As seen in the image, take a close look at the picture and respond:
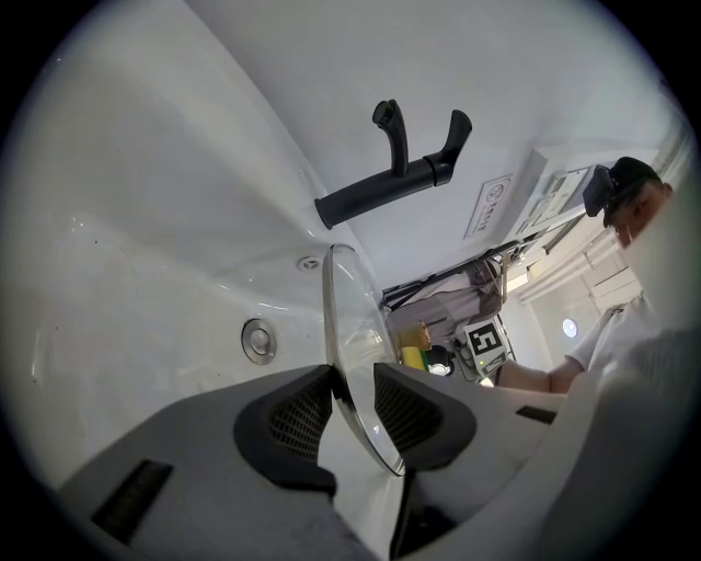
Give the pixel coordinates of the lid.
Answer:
(353, 318)

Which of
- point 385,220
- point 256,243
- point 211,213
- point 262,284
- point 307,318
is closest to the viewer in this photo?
point 211,213

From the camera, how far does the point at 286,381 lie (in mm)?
71

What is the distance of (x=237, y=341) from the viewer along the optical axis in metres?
0.16

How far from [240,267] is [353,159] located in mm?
227

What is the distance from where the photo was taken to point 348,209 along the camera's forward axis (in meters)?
0.20

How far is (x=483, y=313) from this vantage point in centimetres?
76.9

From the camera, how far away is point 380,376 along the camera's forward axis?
0.290 feet

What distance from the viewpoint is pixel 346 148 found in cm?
20.7

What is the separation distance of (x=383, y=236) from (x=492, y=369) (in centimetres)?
38.4

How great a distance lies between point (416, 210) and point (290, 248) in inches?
13.11

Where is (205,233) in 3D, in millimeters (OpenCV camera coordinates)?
(-121, -40, 109)

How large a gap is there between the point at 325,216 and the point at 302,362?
228mm

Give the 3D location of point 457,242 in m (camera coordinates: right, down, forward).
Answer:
(0.398, -0.147, 0.545)

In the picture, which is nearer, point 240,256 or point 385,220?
point 240,256

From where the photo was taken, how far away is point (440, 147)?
0.23 meters

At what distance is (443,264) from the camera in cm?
65.8

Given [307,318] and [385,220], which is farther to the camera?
[385,220]
